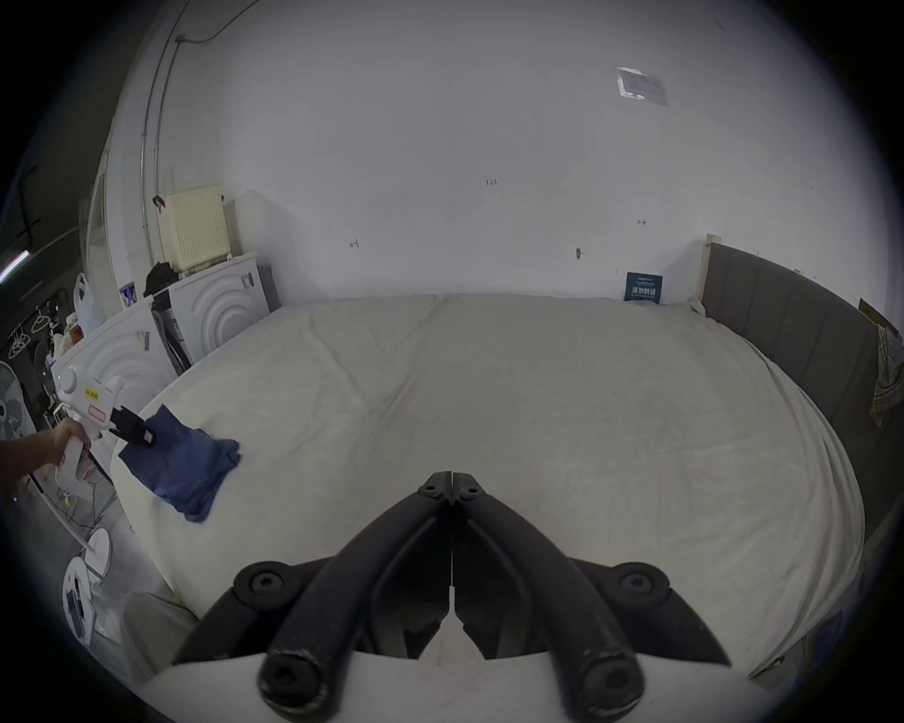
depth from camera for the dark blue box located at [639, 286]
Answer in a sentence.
The dark blue box located at [639, 286] sits about 36.5 in away.
